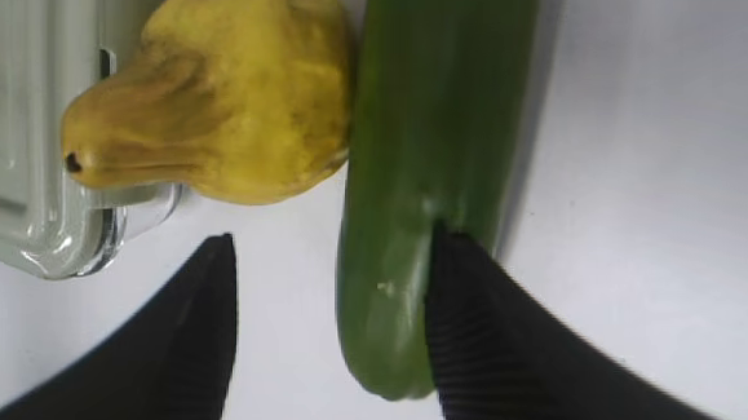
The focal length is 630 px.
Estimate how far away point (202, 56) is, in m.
0.162
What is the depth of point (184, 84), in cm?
15.9
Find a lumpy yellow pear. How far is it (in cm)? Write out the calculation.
Location: (229, 101)
Endpoints: (118, 71), (351, 88)
Size in pixels = √((351 − 118)² + (88 − 71)²) = 234 px
True size ≈ 6.2 cm
Depth = focal length × true size / size in pixels = 630 × 6.2 / 234 = 16.7 cm
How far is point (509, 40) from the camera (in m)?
0.152
